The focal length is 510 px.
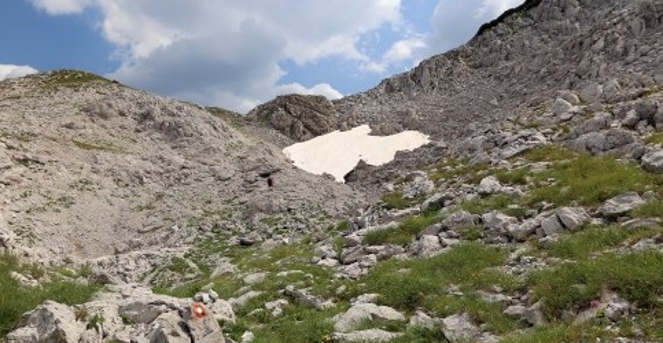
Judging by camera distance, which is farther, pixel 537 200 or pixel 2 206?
pixel 2 206

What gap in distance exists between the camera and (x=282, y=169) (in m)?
45.8

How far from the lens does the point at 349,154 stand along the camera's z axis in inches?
2715

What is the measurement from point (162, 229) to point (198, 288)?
13.9m

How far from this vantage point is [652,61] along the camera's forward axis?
39815mm

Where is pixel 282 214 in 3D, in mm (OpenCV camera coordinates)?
(-3400, 2868, 34119)

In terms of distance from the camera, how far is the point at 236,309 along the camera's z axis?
16.0 m

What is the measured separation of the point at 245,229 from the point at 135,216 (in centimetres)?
934

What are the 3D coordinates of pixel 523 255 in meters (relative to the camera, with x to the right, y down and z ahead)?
(5.62, 2.47, 15.89)

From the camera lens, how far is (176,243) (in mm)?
30069

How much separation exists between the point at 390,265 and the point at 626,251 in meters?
6.84

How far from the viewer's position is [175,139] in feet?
180

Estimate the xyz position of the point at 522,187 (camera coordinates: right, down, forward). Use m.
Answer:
(7.83, 0.62, 22.11)

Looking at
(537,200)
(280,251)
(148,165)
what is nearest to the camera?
(537,200)

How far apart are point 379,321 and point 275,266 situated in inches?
362

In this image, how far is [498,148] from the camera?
30572 mm

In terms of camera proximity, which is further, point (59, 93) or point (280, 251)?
point (59, 93)

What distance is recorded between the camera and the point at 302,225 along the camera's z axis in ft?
103

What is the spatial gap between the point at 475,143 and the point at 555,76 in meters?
25.3

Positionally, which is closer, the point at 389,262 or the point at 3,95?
the point at 389,262

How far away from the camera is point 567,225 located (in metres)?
16.8

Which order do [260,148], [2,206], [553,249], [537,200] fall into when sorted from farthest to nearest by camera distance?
[260,148], [2,206], [537,200], [553,249]

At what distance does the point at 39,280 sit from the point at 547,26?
257 feet
